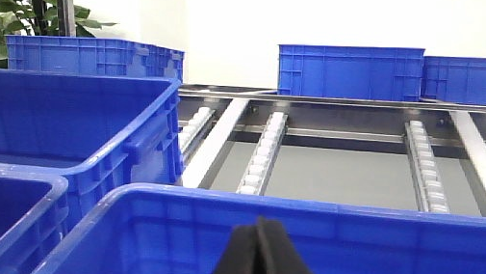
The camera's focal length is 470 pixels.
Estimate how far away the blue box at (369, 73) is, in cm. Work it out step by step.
Physical size ≈ 42.0 cm
Endpoints: (279, 71), (422, 75)
Apparent size = √((422 − 279)² + (75 − 71)²) = 143 px
Depth = focal length × physical size ÷ apparent size = 470 × 42.0 ÷ 143 = 138.0 cm
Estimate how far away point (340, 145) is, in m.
1.083
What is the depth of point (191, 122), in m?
1.043
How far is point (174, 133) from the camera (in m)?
0.763
